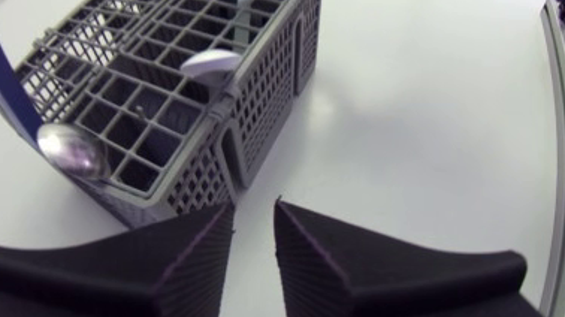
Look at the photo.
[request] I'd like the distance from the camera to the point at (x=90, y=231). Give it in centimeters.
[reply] Approx. 23.8 centimeters.
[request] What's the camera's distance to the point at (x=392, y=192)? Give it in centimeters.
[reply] Approx. 25.7 centimeters.
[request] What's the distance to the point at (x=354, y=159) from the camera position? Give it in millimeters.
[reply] Approx. 271 millimeters.
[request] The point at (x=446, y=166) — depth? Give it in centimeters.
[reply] Approx. 26.6 centimeters.
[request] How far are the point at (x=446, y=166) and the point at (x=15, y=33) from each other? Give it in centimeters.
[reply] Approx. 58.5 centimeters.
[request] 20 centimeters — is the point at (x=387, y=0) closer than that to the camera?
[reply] No.
